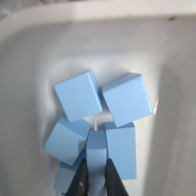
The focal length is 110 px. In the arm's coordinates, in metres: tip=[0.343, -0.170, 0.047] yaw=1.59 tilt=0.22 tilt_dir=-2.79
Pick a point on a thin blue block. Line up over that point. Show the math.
Thin blue block: pixel (95, 142)
Going straight down, the gripper lands at: (97, 163)
Gap right in the image ≈ -0.002 m
Gap up in the image ≈ 0.022 m
Image right, in the arm's axes = (cos(yaw), sin(yaw)) = (cos(1.59), sin(1.59)) = (-0.019, 1.000)
Image up, in the arm's axes = (-sin(yaw), cos(yaw)) = (-1.000, -0.019)
Move = gap right * image right + gap up * image up = -0.002 * (-0.019, 1.000) + 0.022 * (-1.000, -0.019) = (-0.022, -0.002) m
Goal = tip + move = (0.343, -0.170) + (-0.022, -0.002) = (0.321, -0.172) m
Length of the move = sqrt((-0.022)^2 + (-0.002)^2) = 0.022 m
Lined up to begin with (within 0.02 m)? 0.022 >= 0.02, so no
